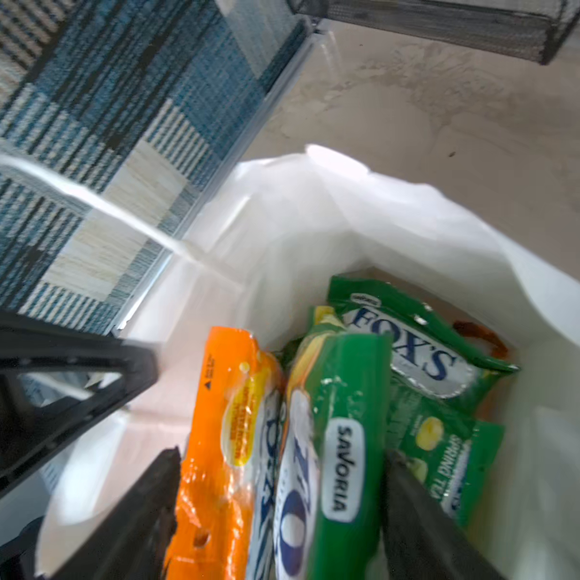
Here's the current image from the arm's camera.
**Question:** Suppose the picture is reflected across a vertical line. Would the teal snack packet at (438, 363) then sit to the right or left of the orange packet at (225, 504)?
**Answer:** left

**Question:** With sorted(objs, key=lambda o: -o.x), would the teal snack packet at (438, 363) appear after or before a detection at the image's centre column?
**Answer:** before

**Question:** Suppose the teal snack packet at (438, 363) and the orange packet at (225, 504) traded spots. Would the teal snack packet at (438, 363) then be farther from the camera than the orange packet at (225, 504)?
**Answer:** no

